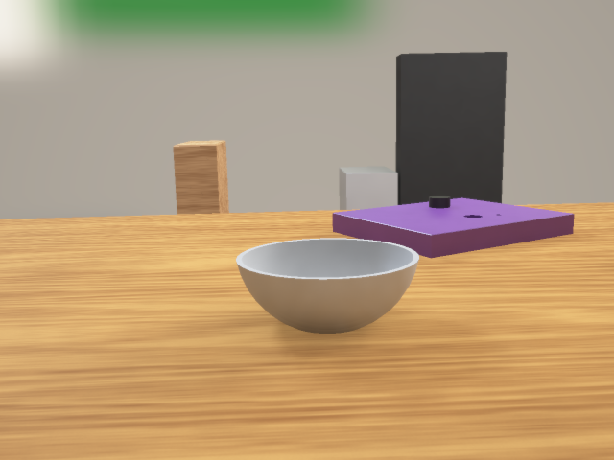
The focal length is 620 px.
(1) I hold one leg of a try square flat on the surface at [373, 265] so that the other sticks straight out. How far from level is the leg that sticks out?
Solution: 26 degrees
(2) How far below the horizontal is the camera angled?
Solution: 10 degrees
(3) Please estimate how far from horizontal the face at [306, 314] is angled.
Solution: 54 degrees
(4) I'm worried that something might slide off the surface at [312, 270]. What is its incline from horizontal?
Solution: 58 degrees
